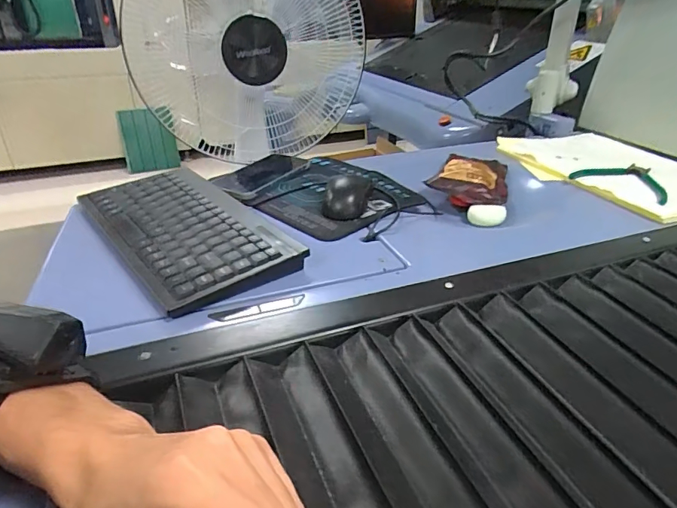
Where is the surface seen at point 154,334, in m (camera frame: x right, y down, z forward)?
(-0.150, 0.065, 0.372)

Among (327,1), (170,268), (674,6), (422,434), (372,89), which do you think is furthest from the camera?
(372,89)

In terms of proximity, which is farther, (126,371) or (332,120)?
(332,120)

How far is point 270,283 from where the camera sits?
0.435m

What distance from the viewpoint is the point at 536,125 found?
2.917ft

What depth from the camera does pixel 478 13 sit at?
2.072m

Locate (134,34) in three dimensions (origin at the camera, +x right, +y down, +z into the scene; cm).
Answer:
(-38.6, -41.5, 86.6)

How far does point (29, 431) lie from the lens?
0.768ft

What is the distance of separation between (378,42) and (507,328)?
212.7 cm

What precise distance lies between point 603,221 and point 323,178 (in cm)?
36.7

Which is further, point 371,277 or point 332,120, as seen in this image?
point 332,120

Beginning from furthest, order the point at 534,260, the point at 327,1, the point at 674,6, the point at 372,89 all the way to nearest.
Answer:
the point at 372,89 > the point at 327,1 > the point at 674,6 > the point at 534,260

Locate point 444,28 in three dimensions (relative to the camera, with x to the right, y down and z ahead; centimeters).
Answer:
(51.3, -108.9, 221.8)

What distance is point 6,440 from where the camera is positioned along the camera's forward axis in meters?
0.236

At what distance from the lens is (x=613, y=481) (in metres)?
0.281

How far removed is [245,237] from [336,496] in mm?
269

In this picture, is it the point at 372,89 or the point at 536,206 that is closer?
the point at 536,206

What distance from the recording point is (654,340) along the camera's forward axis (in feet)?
1.286

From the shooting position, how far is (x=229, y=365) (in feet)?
1.157

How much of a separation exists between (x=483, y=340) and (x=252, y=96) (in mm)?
889

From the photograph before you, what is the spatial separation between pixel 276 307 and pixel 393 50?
7.120 ft

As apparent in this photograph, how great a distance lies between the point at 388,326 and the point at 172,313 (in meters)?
0.185

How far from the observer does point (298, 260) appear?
0.453m
